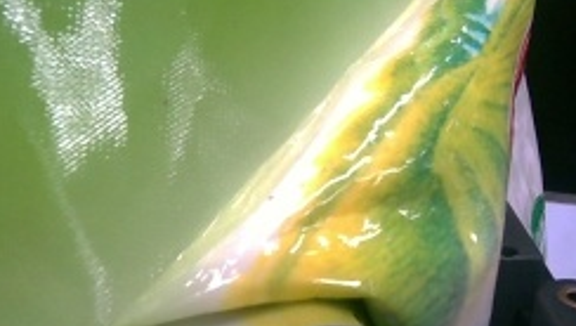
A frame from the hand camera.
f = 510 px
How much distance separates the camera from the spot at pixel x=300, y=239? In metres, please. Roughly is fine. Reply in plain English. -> The distance between the lens and the spot at pixel x=300, y=239 is 0.06 metres.
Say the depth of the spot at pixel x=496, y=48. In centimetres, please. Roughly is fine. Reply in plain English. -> The range from the camera to the spot at pixel x=496, y=48 is 7 centimetres.
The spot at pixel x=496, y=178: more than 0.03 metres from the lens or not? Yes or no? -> Yes.
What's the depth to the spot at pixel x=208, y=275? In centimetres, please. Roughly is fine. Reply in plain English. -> Relative to the camera, the spot at pixel x=208, y=275 sits at a depth of 6 centimetres.
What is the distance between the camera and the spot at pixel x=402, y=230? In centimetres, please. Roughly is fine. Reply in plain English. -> The depth of the spot at pixel x=402, y=230 is 6 centimetres.
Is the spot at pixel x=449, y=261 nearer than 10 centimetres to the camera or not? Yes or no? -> Yes.
